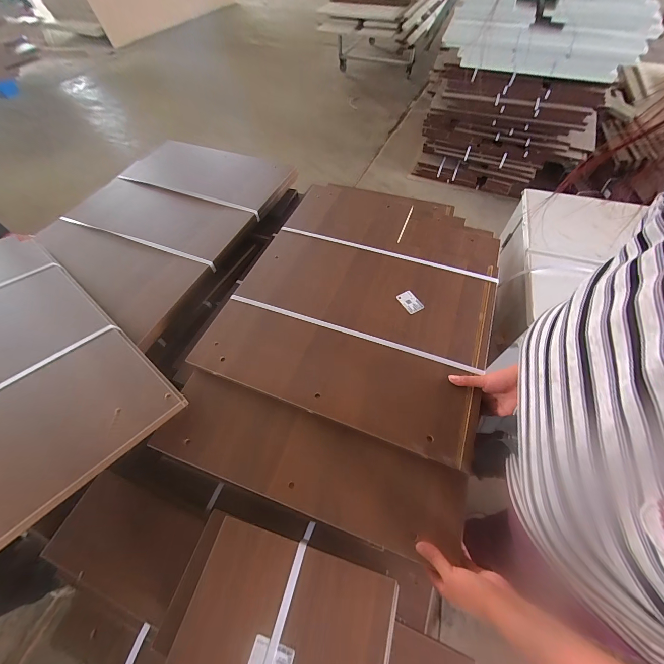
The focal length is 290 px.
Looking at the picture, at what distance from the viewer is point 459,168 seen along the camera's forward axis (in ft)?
6.489

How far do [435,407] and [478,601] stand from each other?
0.277 meters

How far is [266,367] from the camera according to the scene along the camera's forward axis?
620mm

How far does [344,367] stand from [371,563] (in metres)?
0.392

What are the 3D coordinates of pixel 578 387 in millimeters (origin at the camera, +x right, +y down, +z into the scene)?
(201, 45, 239)

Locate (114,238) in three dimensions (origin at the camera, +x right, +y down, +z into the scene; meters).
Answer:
(-0.629, -0.270, 0.845)

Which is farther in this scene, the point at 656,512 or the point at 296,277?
the point at 296,277

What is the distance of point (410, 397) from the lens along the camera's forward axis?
585 mm

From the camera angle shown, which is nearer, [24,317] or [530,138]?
[24,317]

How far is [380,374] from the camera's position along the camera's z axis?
0.614 meters

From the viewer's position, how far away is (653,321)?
0.670 feet

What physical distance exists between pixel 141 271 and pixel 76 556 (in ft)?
2.261

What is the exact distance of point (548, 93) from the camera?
1560 mm

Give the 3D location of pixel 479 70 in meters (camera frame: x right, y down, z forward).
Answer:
(0.795, -1.405, 1.575)

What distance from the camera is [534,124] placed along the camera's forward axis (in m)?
1.672

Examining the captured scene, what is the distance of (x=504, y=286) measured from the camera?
81.9 cm

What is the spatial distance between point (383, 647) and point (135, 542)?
510 mm

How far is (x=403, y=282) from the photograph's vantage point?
74.2 cm

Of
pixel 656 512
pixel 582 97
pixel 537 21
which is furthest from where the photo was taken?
pixel 582 97

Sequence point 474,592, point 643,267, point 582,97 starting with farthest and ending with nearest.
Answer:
1. point 582,97
2. point 474,592
3. point 643,267

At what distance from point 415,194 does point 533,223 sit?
1.459 metres

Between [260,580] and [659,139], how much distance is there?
9.023 feet

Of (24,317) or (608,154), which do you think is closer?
(24,317)
